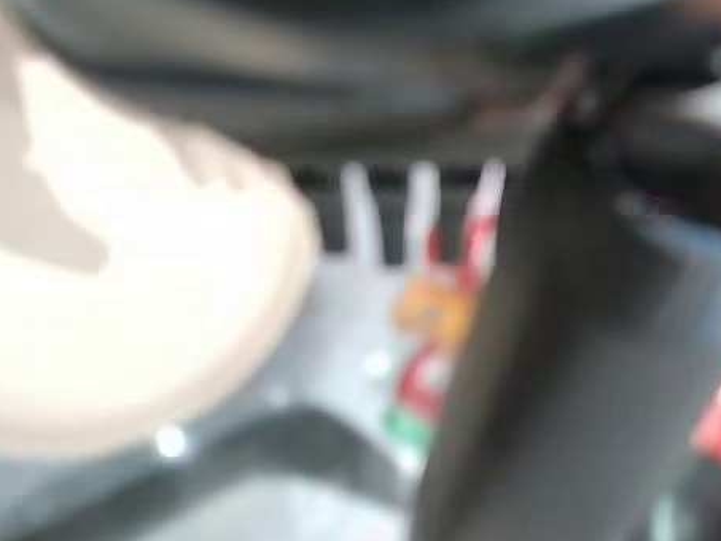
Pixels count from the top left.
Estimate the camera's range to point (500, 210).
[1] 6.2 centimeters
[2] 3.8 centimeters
[1] 6.2 centimeters
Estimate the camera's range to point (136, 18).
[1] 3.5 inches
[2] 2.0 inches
[2] 2.0 inches
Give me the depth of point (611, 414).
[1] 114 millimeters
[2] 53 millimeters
[2] 53 millimeters
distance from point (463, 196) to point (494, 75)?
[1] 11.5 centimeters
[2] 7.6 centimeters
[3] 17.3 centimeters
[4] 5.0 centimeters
[2] 7.6 centimeters
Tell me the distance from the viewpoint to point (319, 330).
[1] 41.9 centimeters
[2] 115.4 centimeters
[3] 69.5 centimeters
[1] 41.9 centimeters
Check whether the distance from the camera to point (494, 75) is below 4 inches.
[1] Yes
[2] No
[1] Yes
